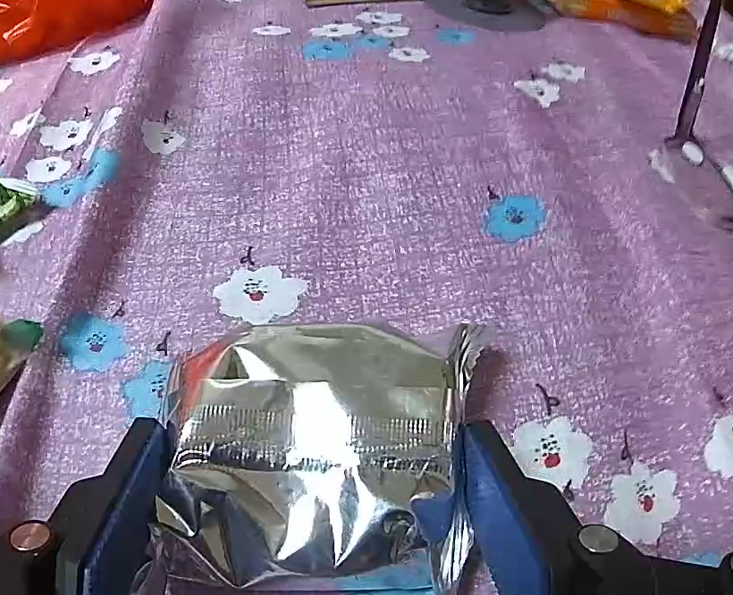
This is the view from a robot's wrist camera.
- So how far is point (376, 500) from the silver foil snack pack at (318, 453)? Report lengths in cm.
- around 1.5 centimetres
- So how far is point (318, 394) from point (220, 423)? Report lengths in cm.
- around 2.1 centimetres
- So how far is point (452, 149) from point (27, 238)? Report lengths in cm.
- around 16.6 centimetres
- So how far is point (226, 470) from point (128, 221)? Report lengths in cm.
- around 11.3 centimetres
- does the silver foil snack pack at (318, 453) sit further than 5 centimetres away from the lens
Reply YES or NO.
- YES
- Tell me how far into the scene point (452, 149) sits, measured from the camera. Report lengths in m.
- around 0.210 metres
